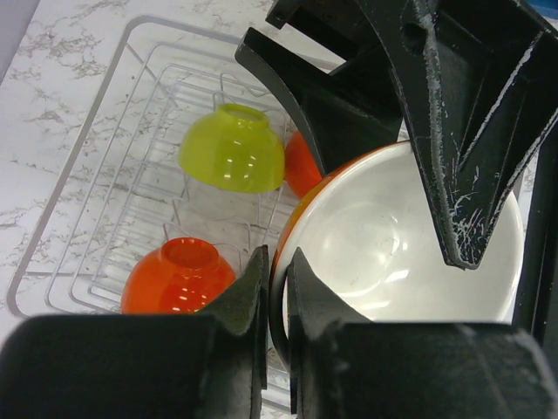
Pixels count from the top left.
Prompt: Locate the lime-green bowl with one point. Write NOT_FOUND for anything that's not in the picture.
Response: [231, 150]

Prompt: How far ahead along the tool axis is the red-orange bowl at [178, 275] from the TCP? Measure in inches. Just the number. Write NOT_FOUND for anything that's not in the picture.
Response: 2.4

